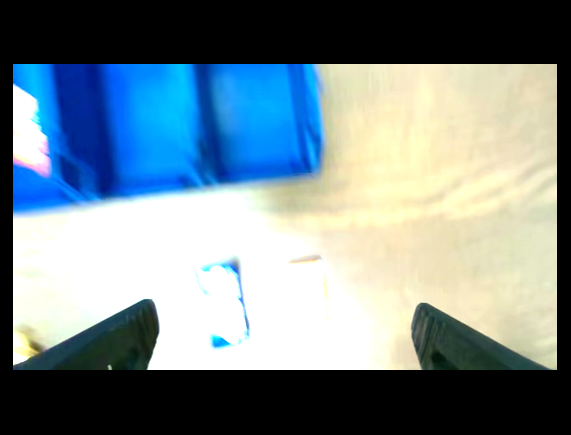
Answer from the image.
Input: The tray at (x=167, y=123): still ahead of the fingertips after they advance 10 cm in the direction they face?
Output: yep
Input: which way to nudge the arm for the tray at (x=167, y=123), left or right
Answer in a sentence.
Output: Compared with the jaws, the tray at (x=167, y=123) is off to the left.
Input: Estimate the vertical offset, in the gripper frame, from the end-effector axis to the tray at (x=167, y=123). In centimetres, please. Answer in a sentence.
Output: The vertical component of the tray at (x=167, y=123)'s offset from the gripper axis, in the wrist image, is 3.6 cm up.
